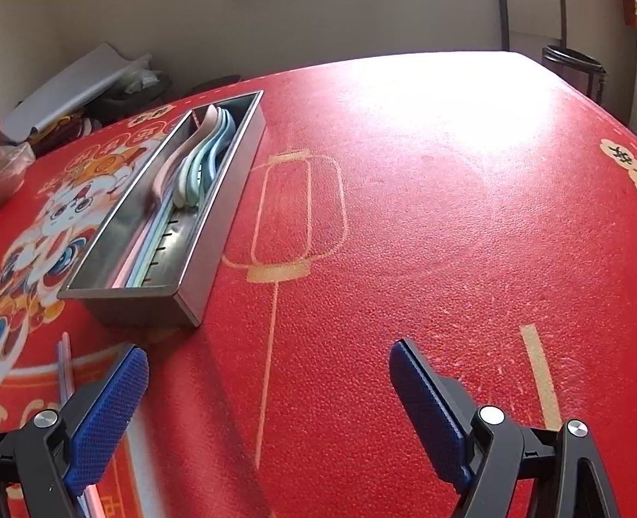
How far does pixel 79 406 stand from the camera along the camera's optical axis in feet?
0.221

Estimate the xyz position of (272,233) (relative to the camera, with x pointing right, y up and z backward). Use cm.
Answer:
(-3.2, 1.7, -23.2)

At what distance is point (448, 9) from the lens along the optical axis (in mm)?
957

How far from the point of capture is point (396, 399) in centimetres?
14.0

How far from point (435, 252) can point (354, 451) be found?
0.396ft

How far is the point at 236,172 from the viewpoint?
0.844 feet

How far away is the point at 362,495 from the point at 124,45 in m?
1.518

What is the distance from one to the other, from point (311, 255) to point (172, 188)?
0.490ft

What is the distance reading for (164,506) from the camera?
11.3 centimetres

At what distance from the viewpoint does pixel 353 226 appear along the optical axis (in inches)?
8.76

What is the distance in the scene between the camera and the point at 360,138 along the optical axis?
0.305 meters

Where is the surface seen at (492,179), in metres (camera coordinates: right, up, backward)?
(0.137, 0.060, -0.234)

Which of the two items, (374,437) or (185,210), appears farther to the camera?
(185,210)

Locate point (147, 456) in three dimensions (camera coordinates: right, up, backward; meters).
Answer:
(-0.081, -0.100, -0.131)

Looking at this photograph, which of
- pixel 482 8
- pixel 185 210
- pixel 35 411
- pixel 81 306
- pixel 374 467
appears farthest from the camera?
pixel 482 8

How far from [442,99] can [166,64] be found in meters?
1.192

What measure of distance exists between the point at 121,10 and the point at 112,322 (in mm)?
1373

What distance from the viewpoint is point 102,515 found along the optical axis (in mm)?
105

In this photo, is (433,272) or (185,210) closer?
(433,272)

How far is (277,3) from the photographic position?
0.957 m

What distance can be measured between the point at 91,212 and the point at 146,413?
0.269m

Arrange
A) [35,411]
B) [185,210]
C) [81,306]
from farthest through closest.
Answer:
[185,210]
[81,306]
[35,411]
